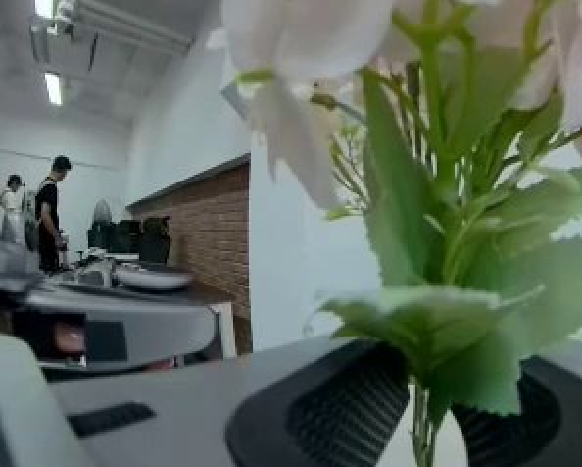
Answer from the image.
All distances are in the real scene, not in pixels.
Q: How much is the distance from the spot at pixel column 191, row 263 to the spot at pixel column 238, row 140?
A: 4.5 feet
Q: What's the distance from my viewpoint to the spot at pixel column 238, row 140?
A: 5.1 feet
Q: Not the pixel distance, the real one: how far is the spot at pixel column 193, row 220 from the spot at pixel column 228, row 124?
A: 3.5 feet
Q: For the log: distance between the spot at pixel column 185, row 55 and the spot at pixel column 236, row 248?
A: 7.4 feet
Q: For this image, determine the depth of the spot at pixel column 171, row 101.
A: 10.1 feet
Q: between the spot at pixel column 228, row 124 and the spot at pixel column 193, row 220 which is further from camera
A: the spot at pixel column 193, row 220
